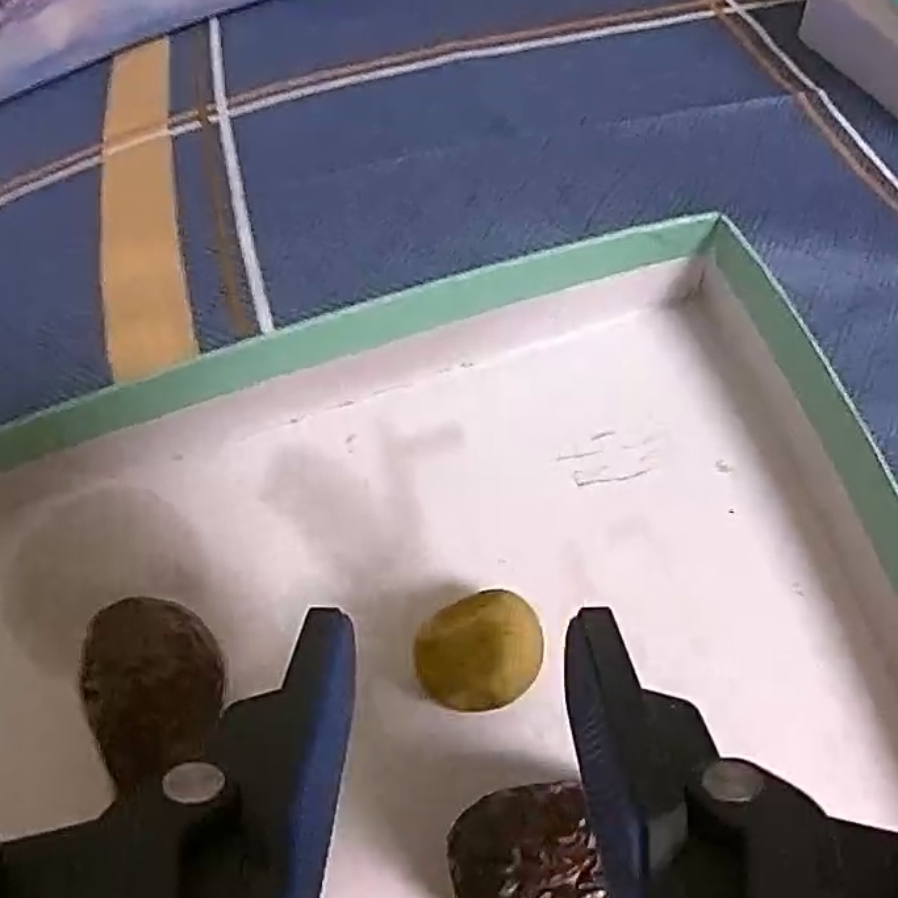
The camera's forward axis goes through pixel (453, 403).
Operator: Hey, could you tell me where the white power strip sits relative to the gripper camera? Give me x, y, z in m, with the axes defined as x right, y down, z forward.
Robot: [0.148, -0.141, 0.229]
